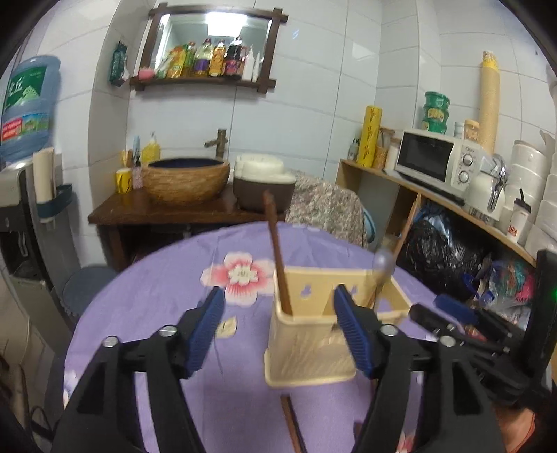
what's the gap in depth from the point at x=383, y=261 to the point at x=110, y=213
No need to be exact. 15 inches.
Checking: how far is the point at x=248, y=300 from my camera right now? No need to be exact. 15 inches.
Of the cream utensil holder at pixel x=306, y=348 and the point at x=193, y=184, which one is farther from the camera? The point at x=193, y=184.
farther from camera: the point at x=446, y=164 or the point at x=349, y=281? The point at x=446, y=164.
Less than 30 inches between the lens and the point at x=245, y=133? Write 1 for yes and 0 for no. 0
